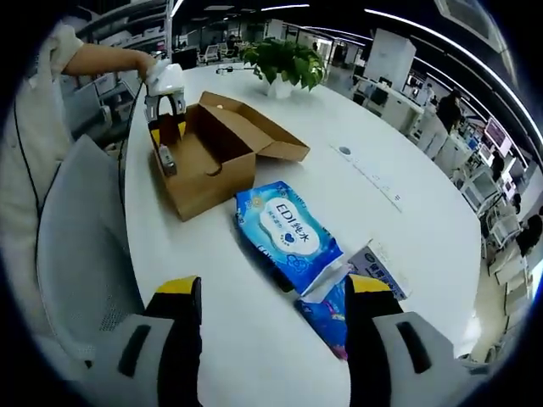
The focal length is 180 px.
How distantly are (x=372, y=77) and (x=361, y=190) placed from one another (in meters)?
5.413

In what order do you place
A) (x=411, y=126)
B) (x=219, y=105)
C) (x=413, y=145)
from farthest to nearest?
(x=411, y=126), (x=413, y=145), (x=219, y=105)

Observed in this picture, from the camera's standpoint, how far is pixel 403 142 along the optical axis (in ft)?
2.152

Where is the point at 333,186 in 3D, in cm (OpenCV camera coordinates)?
(14.0, -3.1, 39.1)

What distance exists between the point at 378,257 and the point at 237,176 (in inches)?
10.35

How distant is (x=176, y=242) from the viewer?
264mm

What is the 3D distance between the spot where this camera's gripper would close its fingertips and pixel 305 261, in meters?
0.118

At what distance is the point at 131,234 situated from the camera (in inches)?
9.94

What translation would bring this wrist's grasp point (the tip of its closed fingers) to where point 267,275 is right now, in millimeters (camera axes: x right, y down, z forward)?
(-18, 58, 126)

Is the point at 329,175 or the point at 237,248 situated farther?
the point at 329,175

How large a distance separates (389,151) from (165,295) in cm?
74.4

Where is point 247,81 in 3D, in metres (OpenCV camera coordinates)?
(-0.148, -0.698, 0.877)

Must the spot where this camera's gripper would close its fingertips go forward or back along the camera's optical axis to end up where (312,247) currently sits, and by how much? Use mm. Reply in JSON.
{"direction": "forward", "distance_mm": 126}

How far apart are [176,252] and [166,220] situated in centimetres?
6.8

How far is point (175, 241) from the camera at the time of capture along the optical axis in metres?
0.264

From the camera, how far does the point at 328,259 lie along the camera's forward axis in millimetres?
239

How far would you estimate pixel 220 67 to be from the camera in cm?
118.1

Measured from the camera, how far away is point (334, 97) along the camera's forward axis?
873 millimetres

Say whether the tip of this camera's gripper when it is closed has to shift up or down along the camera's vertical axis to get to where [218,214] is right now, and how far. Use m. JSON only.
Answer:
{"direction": "up", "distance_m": 0.031}

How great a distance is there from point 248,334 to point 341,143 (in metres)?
0.554

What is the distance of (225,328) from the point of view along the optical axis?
0.636ft

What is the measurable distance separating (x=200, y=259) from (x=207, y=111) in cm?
34.4

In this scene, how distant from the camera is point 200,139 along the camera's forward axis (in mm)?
443

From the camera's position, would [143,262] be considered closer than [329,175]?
Yes

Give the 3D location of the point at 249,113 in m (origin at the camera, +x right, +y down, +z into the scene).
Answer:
(-0.069, -0.266, 0.497)

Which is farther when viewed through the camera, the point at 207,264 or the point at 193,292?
the point at 207,264

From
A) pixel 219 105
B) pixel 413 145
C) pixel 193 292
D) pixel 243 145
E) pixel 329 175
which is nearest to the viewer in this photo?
pixel 193 292
